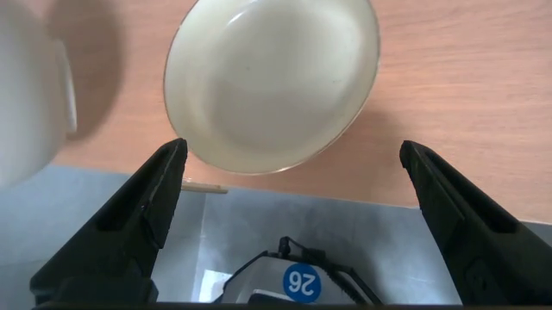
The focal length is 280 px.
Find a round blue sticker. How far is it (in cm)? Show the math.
Location: (302, 279)
Endpoints: (283, 283), (320, 283)
Apparent size = 320 - 283 = 37 px
True size: about 9.9 cm
Depth = focal length * true size / apparent size = 280 * 9.9 / 37 = 74.9 cm
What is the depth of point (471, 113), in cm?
16.5
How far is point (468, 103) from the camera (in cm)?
16.6
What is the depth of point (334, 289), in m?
0.709
